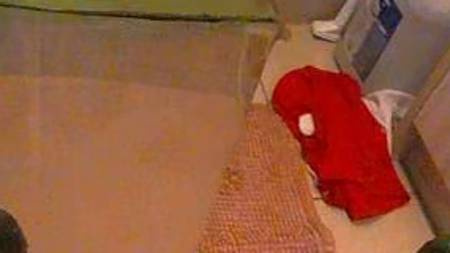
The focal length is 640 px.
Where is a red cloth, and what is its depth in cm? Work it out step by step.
Position in the image: (348, 155)
Opposite edges: (305, 161), (376, 122)
Size in the image = sqrt((376 - 305)^2 + (161 - 122)^2) = 81 px
True size: about 11.9 cm
Depth = focal length * true size / size in the image = 640 * 11.9 / 81 = 94.0 cm
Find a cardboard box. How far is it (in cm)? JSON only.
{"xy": [95, 127], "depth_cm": 31.6}
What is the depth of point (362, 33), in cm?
94.3
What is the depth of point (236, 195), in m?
0.85
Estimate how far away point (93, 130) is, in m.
0.32
